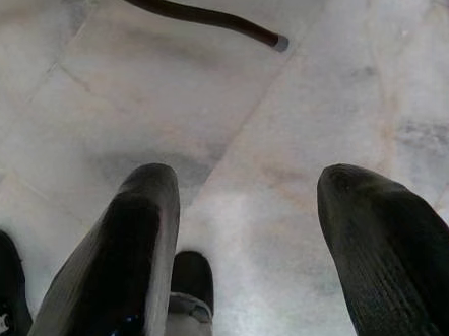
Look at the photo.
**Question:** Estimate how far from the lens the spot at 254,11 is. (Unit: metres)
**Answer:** That's 0.699m.

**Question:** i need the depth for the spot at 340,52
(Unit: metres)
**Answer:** Roughly 0.700m.

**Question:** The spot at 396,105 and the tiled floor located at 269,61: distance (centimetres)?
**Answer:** Roughly 22.0cm.

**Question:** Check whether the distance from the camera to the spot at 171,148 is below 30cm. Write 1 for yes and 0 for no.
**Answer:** 0

